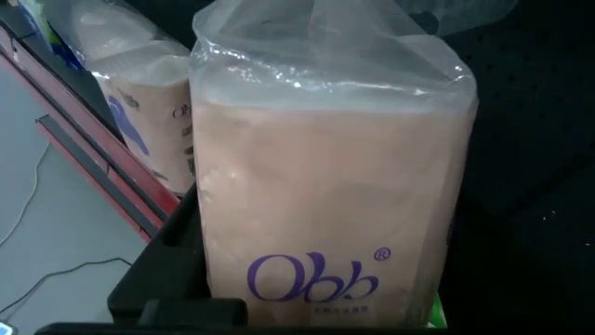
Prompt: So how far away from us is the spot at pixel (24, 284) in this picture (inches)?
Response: 44.3 inches.

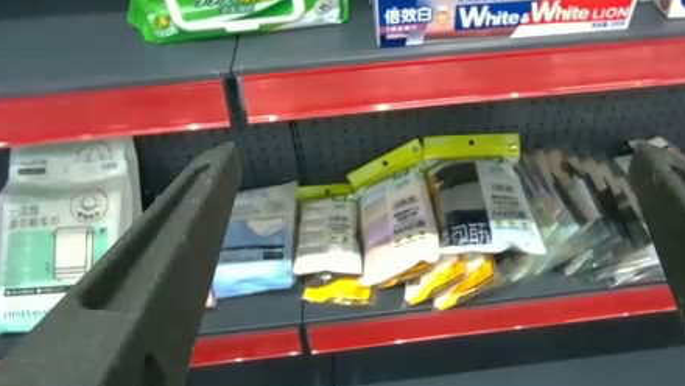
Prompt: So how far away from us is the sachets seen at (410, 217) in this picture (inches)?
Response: 29.1 inches.

